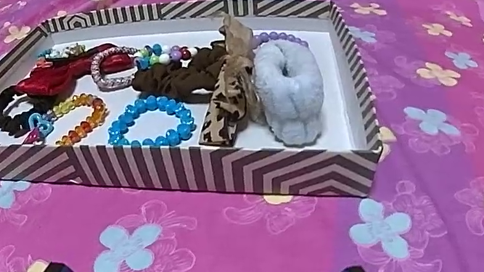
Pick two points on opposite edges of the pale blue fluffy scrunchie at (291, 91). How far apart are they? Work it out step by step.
Actual size ≈ 4.3 cm
Opposite edges: (255, 94), (324, 91)
Size in the image = √((324 - 255)² + (94 - 91)²) = 69 px
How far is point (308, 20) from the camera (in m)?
0.353
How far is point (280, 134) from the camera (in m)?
0.241
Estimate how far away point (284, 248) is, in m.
0.193
